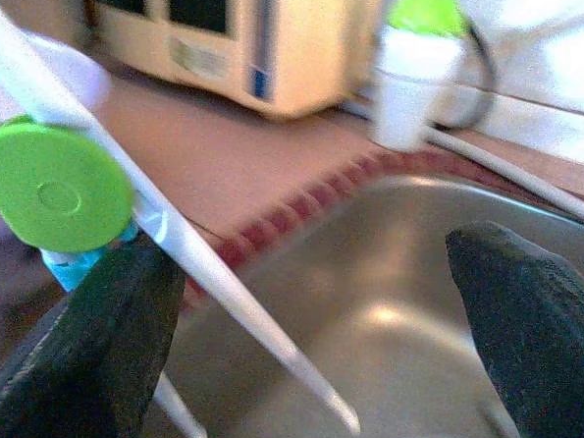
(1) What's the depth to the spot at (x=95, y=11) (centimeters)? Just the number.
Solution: 33.7
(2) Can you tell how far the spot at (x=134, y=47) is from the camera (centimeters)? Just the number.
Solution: 32.0
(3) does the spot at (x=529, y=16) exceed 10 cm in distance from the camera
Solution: yep
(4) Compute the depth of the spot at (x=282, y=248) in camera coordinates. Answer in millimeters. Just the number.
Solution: 205
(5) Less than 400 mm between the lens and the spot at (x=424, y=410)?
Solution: yep
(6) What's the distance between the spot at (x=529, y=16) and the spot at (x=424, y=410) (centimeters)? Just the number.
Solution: 30.1
